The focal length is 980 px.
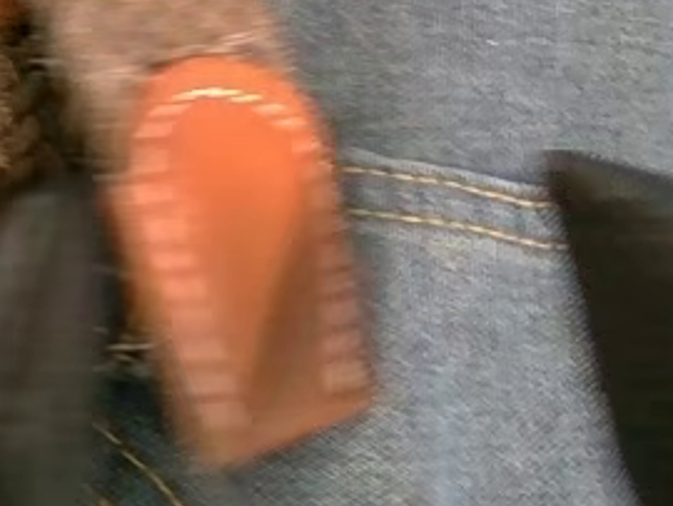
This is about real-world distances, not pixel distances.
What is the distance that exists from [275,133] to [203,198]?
0.01 meters

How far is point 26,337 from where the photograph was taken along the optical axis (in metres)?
0.07

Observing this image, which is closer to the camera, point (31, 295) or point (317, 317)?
point (31, 295)

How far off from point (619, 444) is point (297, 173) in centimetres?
3.9

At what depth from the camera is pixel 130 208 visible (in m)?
0.09

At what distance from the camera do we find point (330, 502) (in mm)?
121

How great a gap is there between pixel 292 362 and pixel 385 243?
0.04 metres

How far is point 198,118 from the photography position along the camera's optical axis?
9.4 cm

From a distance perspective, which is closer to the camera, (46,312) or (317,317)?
(46,312)

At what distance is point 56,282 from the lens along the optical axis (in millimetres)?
81

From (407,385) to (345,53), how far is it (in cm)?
4.5

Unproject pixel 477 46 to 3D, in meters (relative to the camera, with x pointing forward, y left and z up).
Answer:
(0.147, -0.021, 0.031)

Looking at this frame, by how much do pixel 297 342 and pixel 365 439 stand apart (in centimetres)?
2.9

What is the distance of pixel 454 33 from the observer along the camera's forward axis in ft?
0.48

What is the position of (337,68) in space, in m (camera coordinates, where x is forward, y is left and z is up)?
(0.134, 0.000, 0.025)

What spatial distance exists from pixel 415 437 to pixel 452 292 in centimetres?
2.0

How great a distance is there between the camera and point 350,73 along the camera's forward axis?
0.14m

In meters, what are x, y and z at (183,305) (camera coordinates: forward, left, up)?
(0.094, 0.015, -0.005)

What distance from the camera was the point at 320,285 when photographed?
3.99 inches

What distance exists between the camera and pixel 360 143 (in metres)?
0.13
